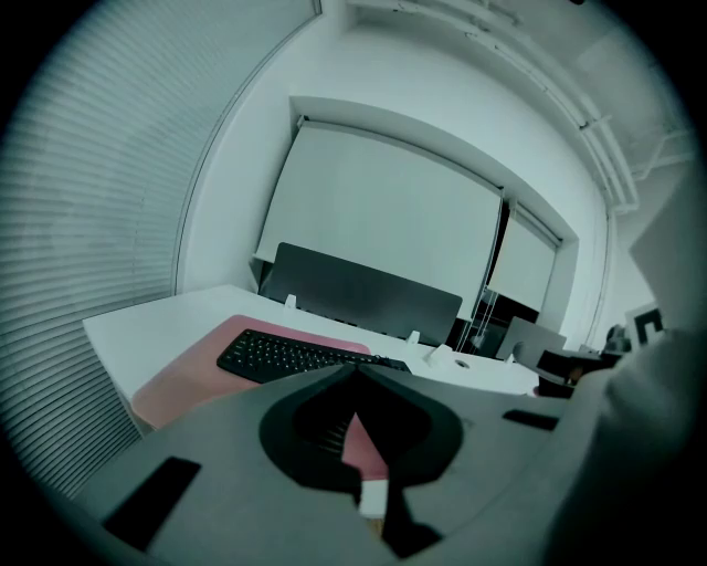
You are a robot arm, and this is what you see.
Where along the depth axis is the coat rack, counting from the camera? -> coat rack not visible
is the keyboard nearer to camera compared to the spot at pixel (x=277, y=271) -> yes
